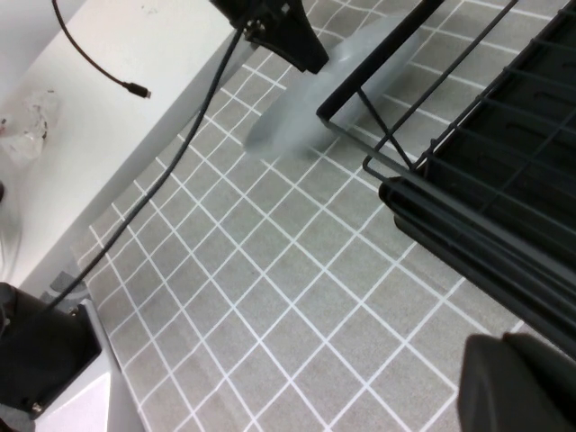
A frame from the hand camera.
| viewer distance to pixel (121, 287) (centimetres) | 57.7 |
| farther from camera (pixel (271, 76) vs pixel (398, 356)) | pixel (271, 76) |
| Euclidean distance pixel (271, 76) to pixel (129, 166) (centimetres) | 21.3 |
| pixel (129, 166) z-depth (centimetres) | 69.0 |
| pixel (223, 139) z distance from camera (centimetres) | 62.2 |
